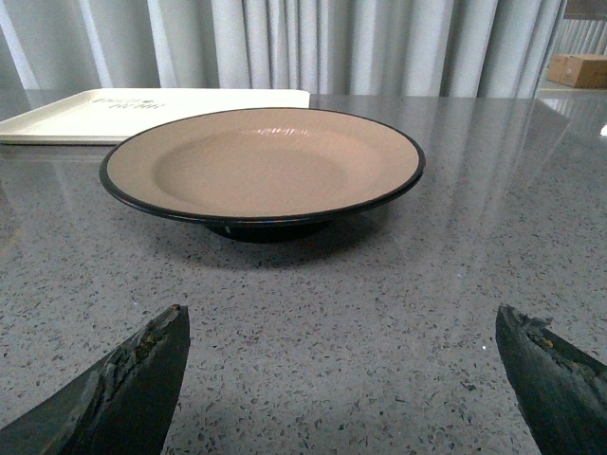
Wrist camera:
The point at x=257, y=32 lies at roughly 65.7 centimeters from the camera.
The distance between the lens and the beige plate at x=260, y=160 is 33.5 centimeters.
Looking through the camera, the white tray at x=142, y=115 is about 54.6 centimeters away.
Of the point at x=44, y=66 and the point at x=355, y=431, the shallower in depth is the point at x=355, y=431.
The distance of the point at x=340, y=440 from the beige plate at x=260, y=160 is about 24.7 centimeters.
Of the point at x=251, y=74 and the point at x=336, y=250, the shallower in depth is the point at x=336, y=250.
